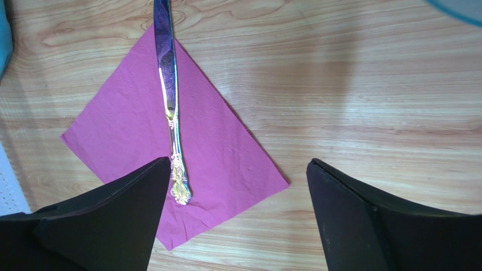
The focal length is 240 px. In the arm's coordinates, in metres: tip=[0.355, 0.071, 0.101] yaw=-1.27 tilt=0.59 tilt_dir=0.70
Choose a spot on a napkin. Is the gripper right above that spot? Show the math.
Napkin: pixel (116, 136)
Spot straight below the gripper: (261, 122)
Gap right in the image ≈ -0.169 m
Gap up in the image ≈ -0.027 m
Image right, in the arm's axes = (cos(yaw), sin(yaw)) = (cos(-1.27), sin(-1.27)) = (0.296, -0.955)
Image up, in the arm's axes = (-sin(yaw), cos(yaw)) = (0.955, 0.296)
Move = gap right · image right + gap up · image up = -0.169 · (0.296, -0.955) + (-0.027) · (0.955, 0.296) = (-0.076, 0.153) m
Target = tip + move = (0.355, 0.071) + (-0.076, 0.153) = (0.279, 0.224) m
Length of the move = √((-0.076)² + 0.153²) = 0.171 m
Lined up (within 0.02 m)? 0.171 ≥ 0.02, so no
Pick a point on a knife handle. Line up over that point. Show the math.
Knife handle: pixel (181, 194)
Spot straight below the gripper: (261, 122)
Gap right in the image ≈ -0.092 m
Gap up in the image ≈ -0.094 m
Image right, in the arm's axes = (cos(yaw), sin(yaw)) = (cos(-1.27), sin(-1.27)) = (0.296, -0.955)
Image up, in the arm's axes = (-sin(yaw), cos(yaw)) = (0.955, 0.296)
Move = gap right · image right + gap up · image up = -0.092 · (0.296, -0.955) + (-0.094) · (0.955, 0.296) = (-0.117, 0.060) m
Target = tip + move = (0.355, 0.071) + (-0.117, 0.060) = (0.238, 0.131) m
Length of the move = √((-0.117)² + 0.060²) = 0.131 m
Lined up to begin with (within 0.02 m)? 0.131 ≥ 0.02, so no
